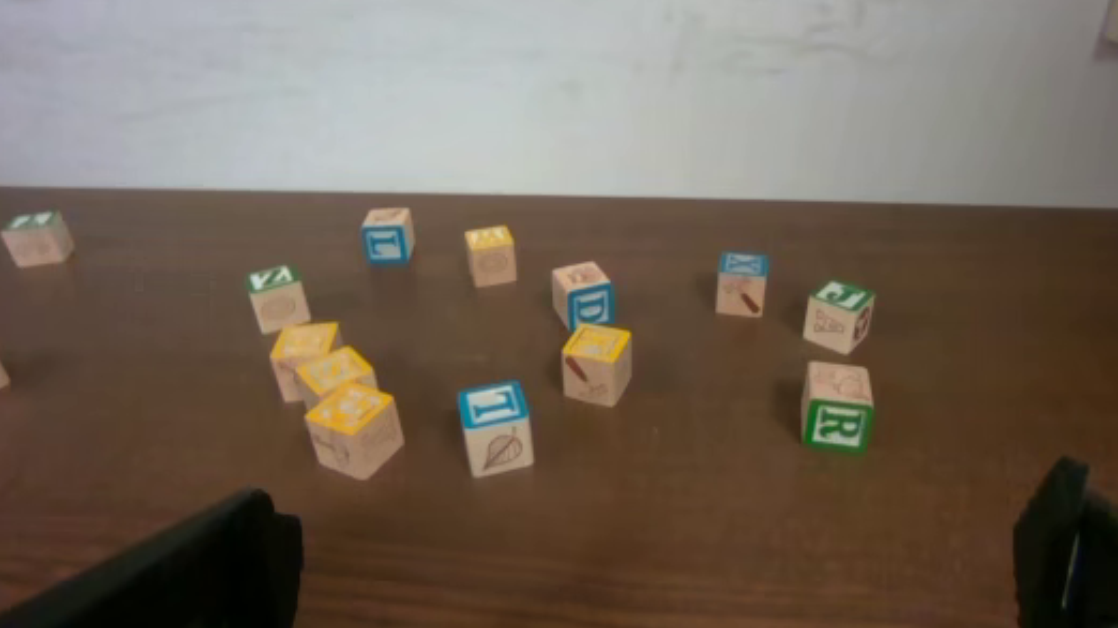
How wide is the cube @ (495, 423) where the fingers would close on it? 2.9cm
